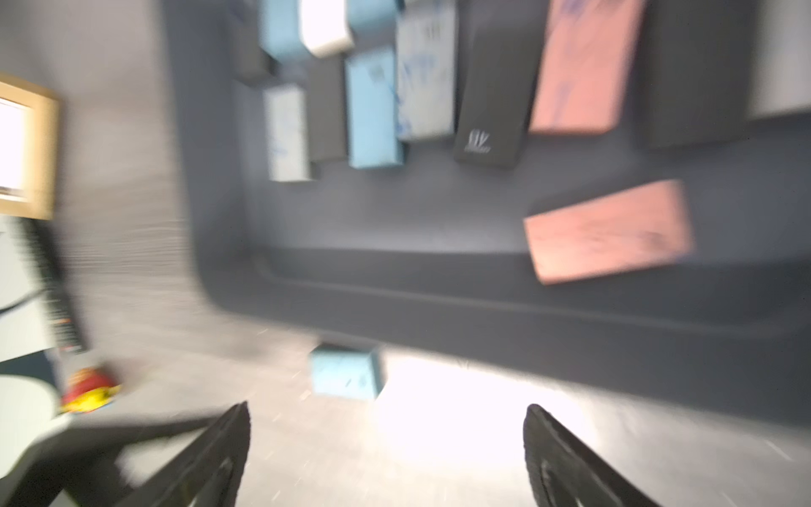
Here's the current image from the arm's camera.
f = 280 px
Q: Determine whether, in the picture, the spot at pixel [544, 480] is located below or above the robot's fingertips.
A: Below.
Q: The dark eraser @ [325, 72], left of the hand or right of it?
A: Left.
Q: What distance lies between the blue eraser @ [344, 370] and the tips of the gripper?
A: 8.0cm.
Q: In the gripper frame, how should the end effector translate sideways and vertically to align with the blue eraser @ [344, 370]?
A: Left by 3.0cm; down by 4.5cm.
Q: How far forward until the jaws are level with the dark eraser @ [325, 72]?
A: 10.6cm.
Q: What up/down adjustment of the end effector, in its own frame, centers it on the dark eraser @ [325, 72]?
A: Up by 10.1cm.
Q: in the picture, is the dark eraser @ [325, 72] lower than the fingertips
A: No.
